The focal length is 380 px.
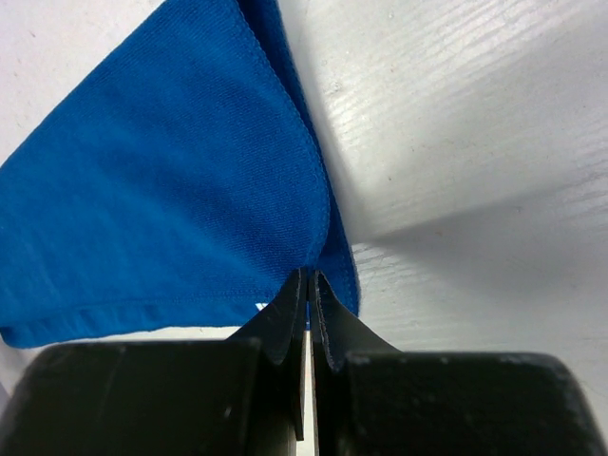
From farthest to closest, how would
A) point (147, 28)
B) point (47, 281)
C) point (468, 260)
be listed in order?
point (47, 281) > point (147, 28) > point (468, 260)

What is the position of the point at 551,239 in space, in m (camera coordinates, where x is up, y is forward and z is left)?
(-0.002, 0.121, -0.079)

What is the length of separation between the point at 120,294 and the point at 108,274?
18mm

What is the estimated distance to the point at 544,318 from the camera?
0.132 m

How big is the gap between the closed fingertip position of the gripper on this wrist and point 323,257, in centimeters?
2.4

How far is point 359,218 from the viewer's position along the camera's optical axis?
0.156 meters

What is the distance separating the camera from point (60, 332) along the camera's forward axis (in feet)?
1.257

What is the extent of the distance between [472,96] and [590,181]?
0.142ft

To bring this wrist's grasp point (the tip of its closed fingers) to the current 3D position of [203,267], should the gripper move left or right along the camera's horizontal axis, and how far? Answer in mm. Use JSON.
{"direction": "left", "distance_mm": 61}

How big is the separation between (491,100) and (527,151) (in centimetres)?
2.0

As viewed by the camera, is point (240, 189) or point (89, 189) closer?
point (240, 189)

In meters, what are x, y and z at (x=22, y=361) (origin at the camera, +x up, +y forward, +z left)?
(-0.183, 0.531, 0.416)

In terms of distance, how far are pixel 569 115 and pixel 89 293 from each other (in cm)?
34.4

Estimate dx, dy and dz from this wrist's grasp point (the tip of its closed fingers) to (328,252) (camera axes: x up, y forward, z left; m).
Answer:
(0.010, 0.019, -0.009)

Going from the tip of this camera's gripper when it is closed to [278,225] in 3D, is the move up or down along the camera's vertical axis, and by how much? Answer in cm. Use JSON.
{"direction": "up", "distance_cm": 2.2}

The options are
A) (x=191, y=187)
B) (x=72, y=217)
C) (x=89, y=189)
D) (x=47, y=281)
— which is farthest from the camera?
(x=47, y=281)

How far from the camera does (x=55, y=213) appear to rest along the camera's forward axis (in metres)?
0.294

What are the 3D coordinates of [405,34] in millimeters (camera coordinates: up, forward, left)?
(65, 121, -30)

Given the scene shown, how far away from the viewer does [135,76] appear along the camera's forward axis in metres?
0.186

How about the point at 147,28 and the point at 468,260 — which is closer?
the point at 468,260

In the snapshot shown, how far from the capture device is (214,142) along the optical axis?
0.589 feet

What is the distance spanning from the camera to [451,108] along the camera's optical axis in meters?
0.122

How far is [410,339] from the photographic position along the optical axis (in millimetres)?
166

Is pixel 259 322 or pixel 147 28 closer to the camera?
pixel 259 322

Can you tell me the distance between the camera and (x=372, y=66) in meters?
0.130

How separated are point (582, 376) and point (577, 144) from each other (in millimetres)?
84

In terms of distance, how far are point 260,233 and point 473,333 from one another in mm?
105
